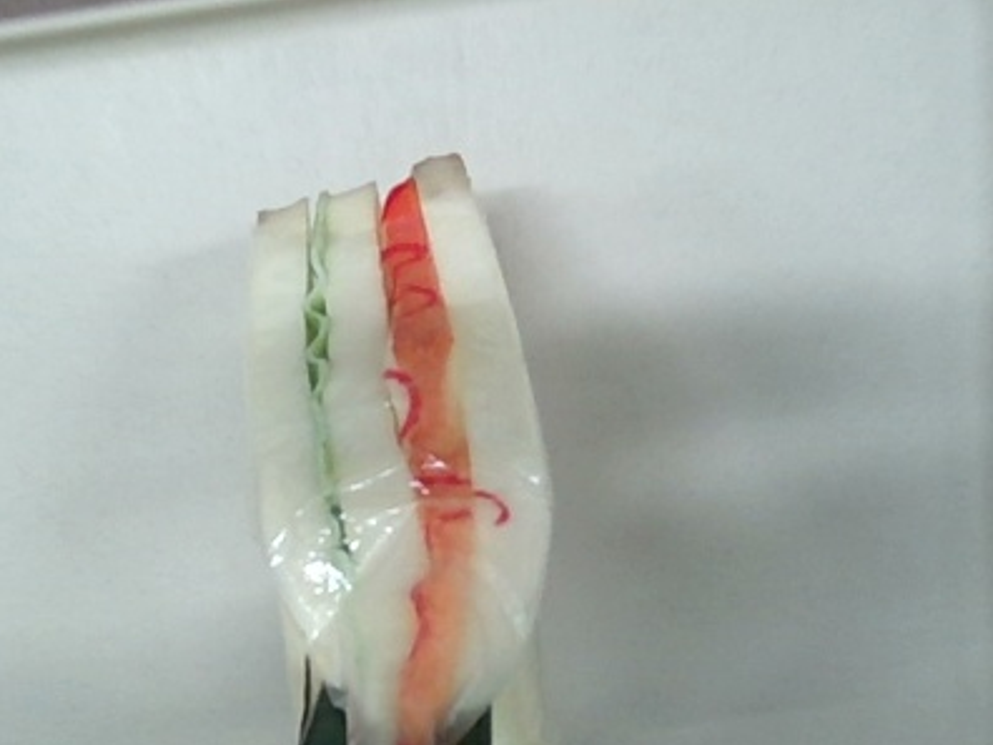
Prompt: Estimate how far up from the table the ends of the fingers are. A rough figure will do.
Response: 11 centimetres

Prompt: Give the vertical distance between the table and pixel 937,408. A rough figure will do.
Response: 0 centimetres

